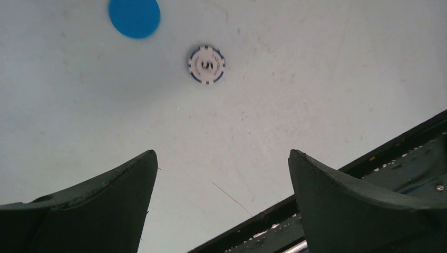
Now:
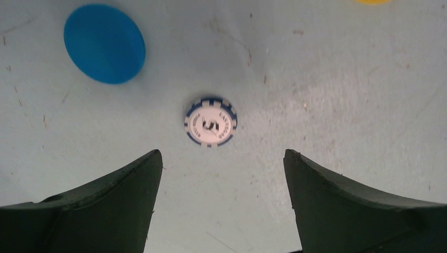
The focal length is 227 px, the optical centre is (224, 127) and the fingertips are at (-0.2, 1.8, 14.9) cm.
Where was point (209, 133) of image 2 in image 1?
[207, 71]
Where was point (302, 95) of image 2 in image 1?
[264, 40]
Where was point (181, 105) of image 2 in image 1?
[185, 53]
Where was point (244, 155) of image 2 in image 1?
[233, 92]
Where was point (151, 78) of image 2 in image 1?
[164, 34]
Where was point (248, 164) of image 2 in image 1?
[237, 100]
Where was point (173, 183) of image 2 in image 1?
[181, 127]
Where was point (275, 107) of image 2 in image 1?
[248, 50]
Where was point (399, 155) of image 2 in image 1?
[340, 83]
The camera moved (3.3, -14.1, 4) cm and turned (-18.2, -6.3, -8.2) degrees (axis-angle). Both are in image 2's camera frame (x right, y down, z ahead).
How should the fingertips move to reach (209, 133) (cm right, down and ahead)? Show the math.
Same point in image 1: (207, 71)
Lens distortion: small
With the camera's turn undone = (207, 71) rotated by (18.2, 6.3, 8.2) degrees = (247, -15)
Disparity in y = -15 − 133 = -148 px
Pixels from centre = -15 − 127 = -142 px
Depth = (focal length × move down − pixels from centre × move ahead) / disparity = (227 × (-14.1) − (-142) × 4) / (-148) = (-3200.7 − (-568)) / (-148) = -2632.7 / (-148) = 17.8 cm
Right of the camera = (x − centre x) × depth / focal length = (209 − 224) × 17.8 / 227 = -1.2 cm
Down from the camera = (y − centre y) × depth / focal length = (133 − 127) × 17.8 / 227 = 0.5 cm
Offset = (right, down, depth) − fingertips = (-1.2, 0.5, 17.8) − (-0.2, 1.8, 14.9) = (-1.0, -1.3, 2.9) cm
Between the fingers? no
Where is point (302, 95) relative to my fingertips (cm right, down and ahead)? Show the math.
Same point in image 1: (264, 40)
Lens distortion: small
With the camera's turn undone = (264, 40) rotated by (18.2, 6.3, 8.2) degrees = (323, -52)
Disparity in y = -52 − 95 = -147 px
Pixels from centre = -52 − 127 = -179 px
Depth = (focal length × move down − pixels from centre × move ahead) / disparity = (227 × (-14.1) − (-179) × 4) / (-147) = (-3200.7 − (-716)) / (-147) = -2484.7 / (-147) = 16.9 cm
Right of the camera = (x − centre x) × depth / focal length = (302 − 224) × 16.9 / 227 = 5.8 cm
Down from the camera = (y − centre y) × depth / focal length = (95 − 127) × 16.9 / 227 = -2.4 cm
Offset = (right, down, depth) − fingertips = (5.8, -2.4, 16.9) − (-0.2, 1.8, 14.9) = (6.0, -4.2, 2.0) cm
Between the fingers? no
